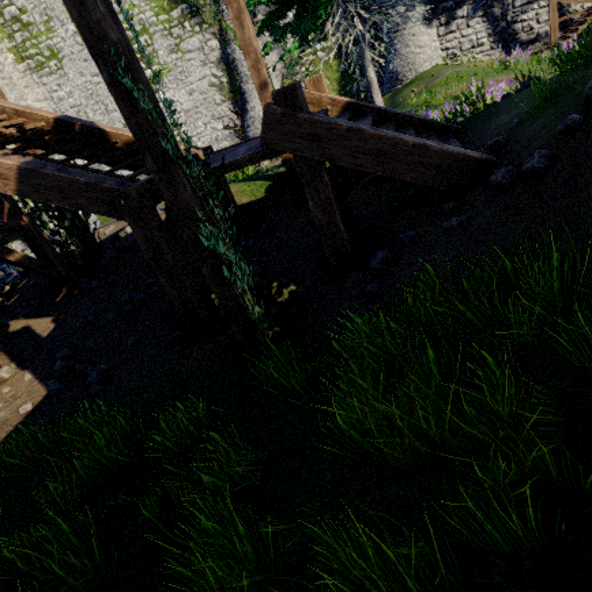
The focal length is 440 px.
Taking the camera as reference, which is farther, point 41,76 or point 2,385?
point 41,76

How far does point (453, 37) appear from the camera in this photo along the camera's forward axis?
25268mm

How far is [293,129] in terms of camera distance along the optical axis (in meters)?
6.08

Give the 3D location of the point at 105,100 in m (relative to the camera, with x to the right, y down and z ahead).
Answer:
(-12.98, -13.31, 33.28)

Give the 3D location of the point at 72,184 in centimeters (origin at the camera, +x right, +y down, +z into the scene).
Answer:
(-325, -159, 699)

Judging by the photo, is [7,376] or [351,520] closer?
[351,520]

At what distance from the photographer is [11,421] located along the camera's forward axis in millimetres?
7591

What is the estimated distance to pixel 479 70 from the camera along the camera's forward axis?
20036 millimetres

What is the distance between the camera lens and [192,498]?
4096 millimetres

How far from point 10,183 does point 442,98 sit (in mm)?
13089

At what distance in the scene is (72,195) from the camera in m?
7.07

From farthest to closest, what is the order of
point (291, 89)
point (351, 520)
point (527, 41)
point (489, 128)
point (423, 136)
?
point (527, 41) > point (423, 136) > point (489, 128) > point (291, 89) > point (351, 520)

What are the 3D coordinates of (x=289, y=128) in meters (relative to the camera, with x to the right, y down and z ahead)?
(-0.04, -2.16, 6.08)

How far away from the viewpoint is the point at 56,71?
3302cm

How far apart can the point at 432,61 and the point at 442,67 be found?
9.84ft

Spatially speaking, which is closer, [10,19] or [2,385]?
[2,385]

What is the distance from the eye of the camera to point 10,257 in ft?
34.4

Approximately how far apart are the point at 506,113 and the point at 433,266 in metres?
3.93

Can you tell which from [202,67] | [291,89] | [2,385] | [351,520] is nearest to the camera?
[351,520]

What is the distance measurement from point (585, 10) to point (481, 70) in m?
7.71

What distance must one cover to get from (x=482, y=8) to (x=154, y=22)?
19.9 meters

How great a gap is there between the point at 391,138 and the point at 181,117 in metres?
30.2

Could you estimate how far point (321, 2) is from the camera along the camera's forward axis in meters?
11.5
